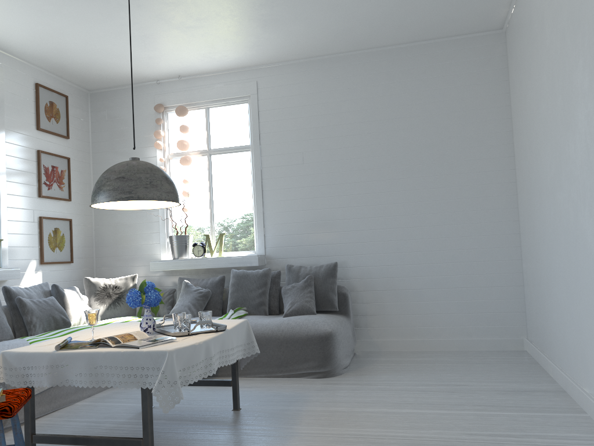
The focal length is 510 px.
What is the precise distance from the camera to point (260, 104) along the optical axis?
6.69 meters

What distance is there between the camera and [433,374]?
16.0 ft

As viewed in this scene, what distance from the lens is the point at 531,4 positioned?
457 centimetres

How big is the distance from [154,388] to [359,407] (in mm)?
1890

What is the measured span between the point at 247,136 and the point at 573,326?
4.47m

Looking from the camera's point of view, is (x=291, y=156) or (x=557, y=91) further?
(x=291, y=156)

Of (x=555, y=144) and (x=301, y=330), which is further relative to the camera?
(x=301, y=330)

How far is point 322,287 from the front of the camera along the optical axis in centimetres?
586

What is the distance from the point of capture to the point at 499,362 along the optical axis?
5.23m

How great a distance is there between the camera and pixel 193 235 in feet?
22.8

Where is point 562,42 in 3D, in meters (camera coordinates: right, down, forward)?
(1.89, -1.35, 3.66)

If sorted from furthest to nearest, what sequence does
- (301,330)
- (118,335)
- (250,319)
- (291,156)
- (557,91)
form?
(291,156)
(250,319)
(301,330)
(557,91)
(118,335)

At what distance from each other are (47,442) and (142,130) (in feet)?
16.2

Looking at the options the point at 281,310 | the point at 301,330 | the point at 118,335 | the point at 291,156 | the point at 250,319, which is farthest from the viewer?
the point at 291,156

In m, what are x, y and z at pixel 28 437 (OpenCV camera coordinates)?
(-1.55, 1.19, 2.98)

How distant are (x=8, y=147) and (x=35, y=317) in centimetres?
205

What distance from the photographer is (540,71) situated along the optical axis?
4.38 metres

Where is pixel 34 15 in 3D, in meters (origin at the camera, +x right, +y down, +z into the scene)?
(-2.58, -2.13, 5.06)

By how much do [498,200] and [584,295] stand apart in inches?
101

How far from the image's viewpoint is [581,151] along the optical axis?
3.39 m

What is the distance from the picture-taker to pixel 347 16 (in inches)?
214

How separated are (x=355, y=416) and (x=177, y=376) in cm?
158

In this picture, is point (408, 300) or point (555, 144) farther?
point (408, 300)
